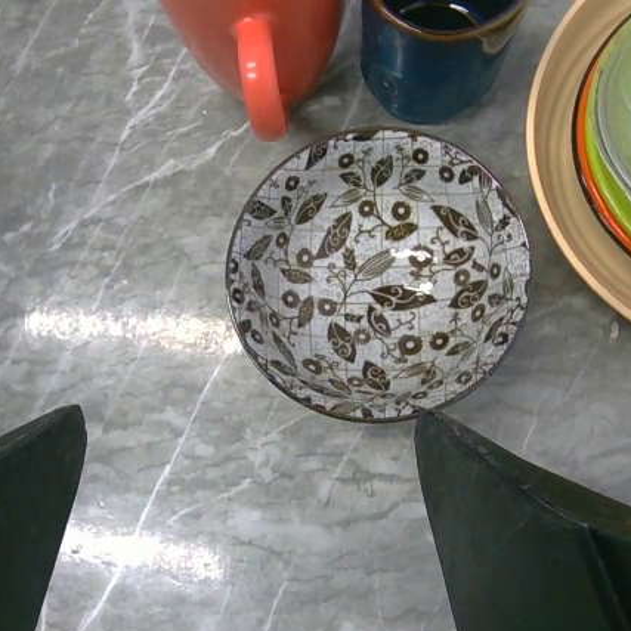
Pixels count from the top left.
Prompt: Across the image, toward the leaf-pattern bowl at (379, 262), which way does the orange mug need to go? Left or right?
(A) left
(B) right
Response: B

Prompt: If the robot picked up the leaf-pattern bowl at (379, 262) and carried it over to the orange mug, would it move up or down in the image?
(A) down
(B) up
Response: B

